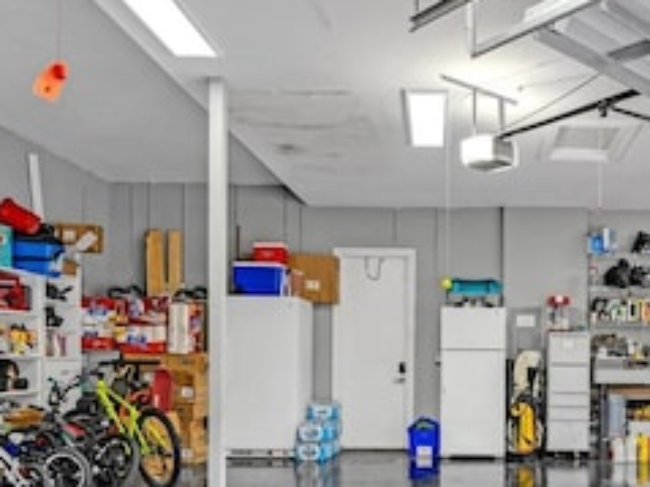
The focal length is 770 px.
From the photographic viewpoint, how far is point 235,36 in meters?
4.77

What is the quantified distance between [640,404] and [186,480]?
4.88 metres

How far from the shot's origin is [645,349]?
8357 mm

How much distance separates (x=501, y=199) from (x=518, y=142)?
244 cm

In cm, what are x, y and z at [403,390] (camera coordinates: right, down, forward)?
(94, 174, 901)

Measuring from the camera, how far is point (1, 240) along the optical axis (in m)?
7.32

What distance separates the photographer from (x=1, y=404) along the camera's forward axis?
7347 mm

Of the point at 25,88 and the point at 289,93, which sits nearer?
the point at 289,93

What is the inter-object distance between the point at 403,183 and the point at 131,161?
2.83 metres

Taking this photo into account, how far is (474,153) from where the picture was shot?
5.40 metres

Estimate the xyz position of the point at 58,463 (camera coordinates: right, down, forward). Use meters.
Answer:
(-1.79, 1.56, 5.68)

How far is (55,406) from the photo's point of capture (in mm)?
5987

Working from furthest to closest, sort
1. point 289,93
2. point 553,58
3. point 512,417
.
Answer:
1. point 512,417
2. point 289,93
3. point 553,58

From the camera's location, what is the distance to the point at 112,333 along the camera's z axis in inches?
342

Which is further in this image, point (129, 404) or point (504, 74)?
point (129, 404)

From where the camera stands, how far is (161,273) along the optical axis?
9442mm

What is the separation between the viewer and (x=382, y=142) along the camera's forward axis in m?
6.74

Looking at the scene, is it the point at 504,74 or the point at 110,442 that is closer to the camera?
the point at 504,74

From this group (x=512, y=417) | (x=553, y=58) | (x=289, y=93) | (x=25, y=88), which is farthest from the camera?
(x=512, y=417)

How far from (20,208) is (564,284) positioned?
5.60m

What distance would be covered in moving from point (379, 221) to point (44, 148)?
3.49 metres

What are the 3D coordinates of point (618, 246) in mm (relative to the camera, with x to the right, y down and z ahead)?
(3505, 11, 8855)

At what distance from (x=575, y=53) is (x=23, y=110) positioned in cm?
511
